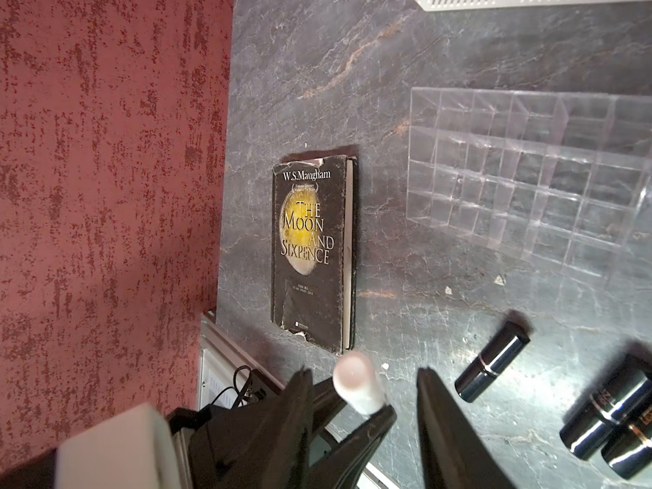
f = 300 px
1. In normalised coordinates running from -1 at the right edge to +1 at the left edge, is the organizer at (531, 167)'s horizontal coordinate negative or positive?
Negative
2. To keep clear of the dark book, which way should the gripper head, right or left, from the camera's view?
Right
